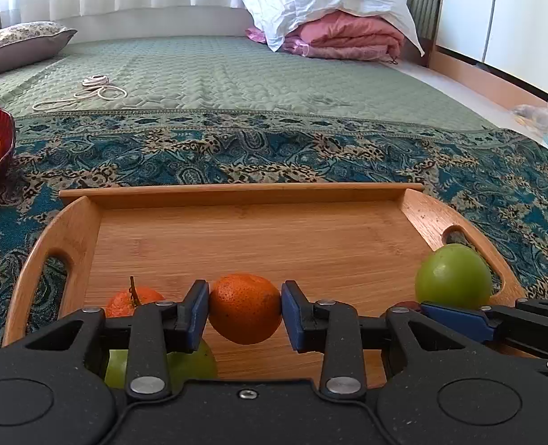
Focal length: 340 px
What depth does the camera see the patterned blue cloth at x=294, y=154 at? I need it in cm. 42.7
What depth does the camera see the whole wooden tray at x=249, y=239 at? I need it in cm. 27.4
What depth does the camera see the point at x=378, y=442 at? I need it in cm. 4.7
